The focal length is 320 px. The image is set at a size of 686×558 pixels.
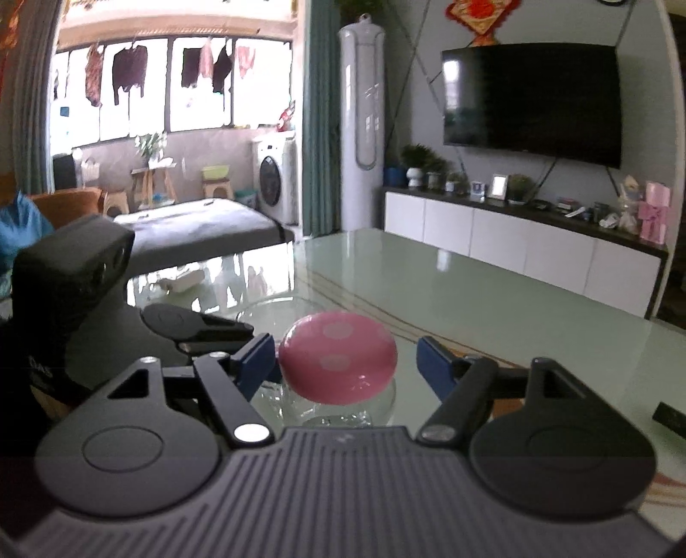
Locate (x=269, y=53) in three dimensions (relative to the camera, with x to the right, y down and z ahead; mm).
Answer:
(-886, -2462, 2972)

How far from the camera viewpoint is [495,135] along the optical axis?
5.748ft

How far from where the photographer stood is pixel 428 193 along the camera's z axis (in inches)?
80.64

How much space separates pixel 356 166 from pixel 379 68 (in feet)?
2.77

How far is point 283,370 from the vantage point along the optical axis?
14.3 centimetres

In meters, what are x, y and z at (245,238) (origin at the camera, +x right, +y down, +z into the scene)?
(-0.374, -0.115, 1.143)

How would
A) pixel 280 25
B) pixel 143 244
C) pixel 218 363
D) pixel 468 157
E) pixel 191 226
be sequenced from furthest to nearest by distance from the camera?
pixel 280 25
pixel 468 157
pixel 191 226
pixel 143 244
pixel 218 363

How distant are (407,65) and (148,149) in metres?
2.45

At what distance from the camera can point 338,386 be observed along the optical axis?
14.1 cm

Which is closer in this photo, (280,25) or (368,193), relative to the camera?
(368,193)

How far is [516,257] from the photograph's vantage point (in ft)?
5.27

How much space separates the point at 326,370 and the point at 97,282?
12.1 cm

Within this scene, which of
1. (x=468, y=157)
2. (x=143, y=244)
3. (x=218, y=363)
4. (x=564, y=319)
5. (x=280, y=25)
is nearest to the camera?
(x=218, y=363)

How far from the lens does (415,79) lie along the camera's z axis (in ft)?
7.17

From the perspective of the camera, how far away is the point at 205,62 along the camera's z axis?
256.8cm

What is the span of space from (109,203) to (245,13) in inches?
96.73

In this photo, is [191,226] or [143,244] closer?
[143,244]

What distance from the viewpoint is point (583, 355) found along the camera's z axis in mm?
345

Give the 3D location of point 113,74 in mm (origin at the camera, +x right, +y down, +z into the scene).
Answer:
(-2286, -1917, 2047)

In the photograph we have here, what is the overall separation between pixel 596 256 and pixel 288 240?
1.46 meters

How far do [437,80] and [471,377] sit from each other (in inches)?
99.81

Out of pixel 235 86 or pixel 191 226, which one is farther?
pixel 235 86

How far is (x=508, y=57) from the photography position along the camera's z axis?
147.5 centimetres
